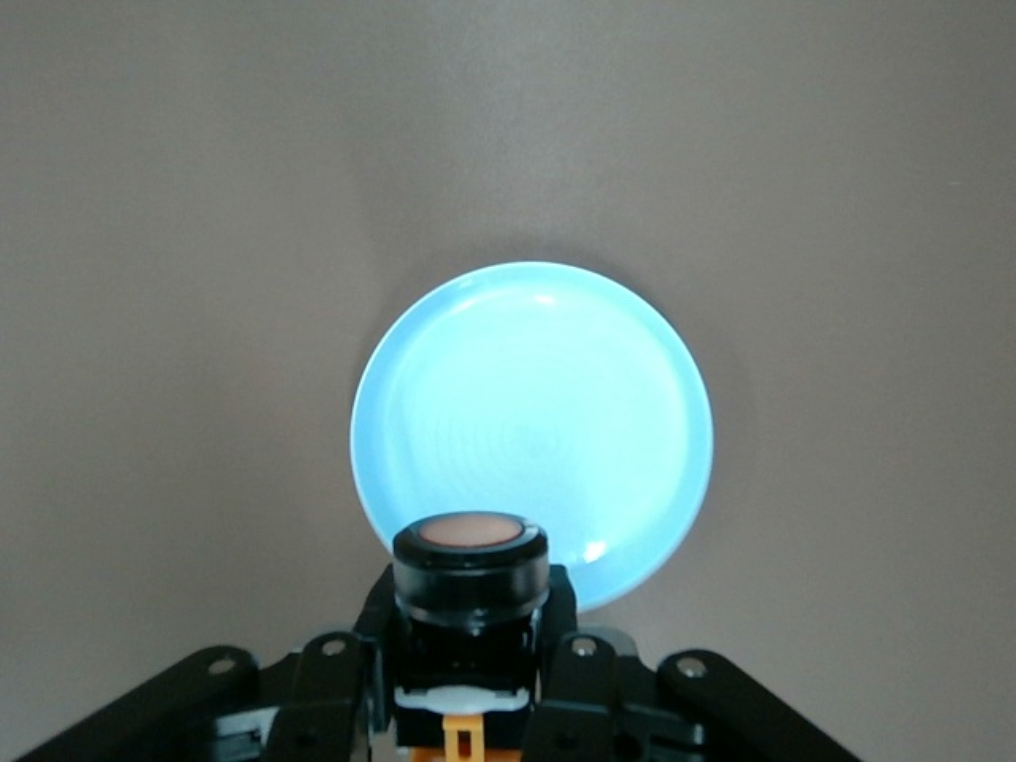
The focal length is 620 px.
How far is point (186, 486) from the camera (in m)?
0.34
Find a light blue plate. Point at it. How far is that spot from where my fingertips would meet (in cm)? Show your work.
Where the fingertips would meet: pixel (474, 620), depth ≈ 16.4 cm
Light blue plate: pixel (531, 392), depth ≈ 32.7 cm
Forward = object depth − fingertip depth = 32.7 − 16.4 = 16.3 cm
Right of the fingertips ≈ 2.0 cm
Down from the fingertips ≈ -6.0 cm
Total distance = √(forward² + right² + down²) = √(16.3² + 2.0² + (-6.0)²) = 17.5 cm
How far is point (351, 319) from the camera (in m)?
0.33
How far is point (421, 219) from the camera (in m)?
0.32
